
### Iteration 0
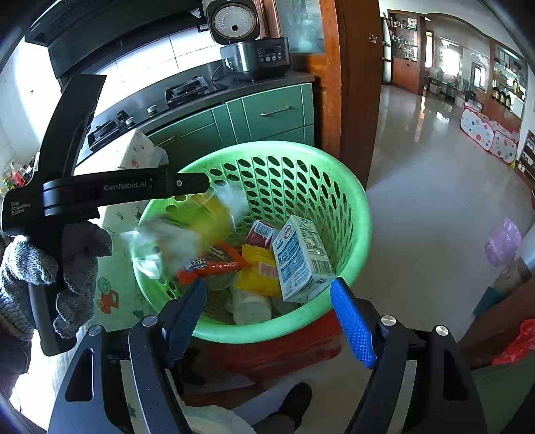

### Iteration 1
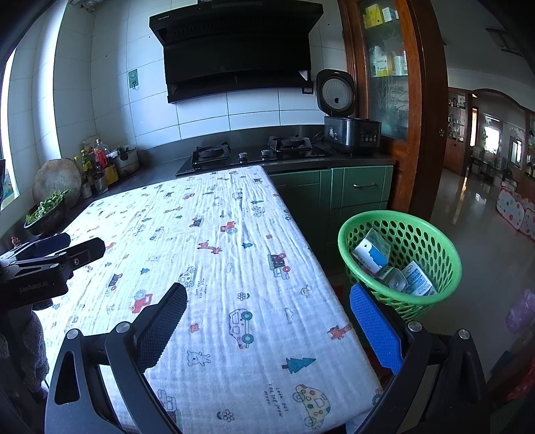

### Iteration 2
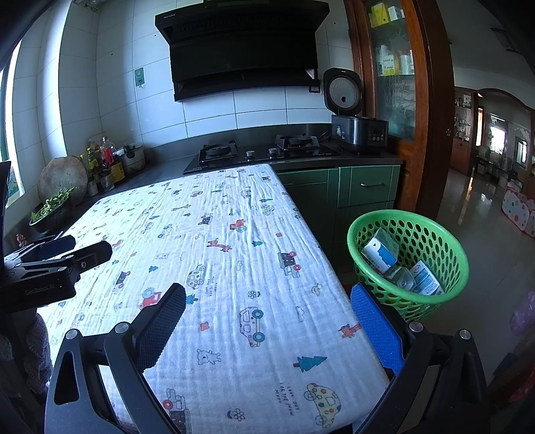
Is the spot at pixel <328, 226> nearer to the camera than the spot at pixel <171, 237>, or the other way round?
The spot at pixel <171, 237>
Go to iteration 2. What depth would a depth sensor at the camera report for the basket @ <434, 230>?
Approximately 36.1 centimetres
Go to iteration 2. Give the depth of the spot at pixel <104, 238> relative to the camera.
Approximately 40.7 centimetres
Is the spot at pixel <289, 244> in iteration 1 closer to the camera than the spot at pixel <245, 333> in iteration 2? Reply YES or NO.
NO
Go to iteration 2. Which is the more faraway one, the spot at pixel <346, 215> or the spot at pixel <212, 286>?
The spot at pixel <346, 215>
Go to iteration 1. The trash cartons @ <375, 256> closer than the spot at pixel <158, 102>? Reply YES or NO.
YES
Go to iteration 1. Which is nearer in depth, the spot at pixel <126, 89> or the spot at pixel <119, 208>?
The spot at pixel <119, 208>
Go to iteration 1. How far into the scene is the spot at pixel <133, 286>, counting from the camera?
Approximately 27.0 centimetres
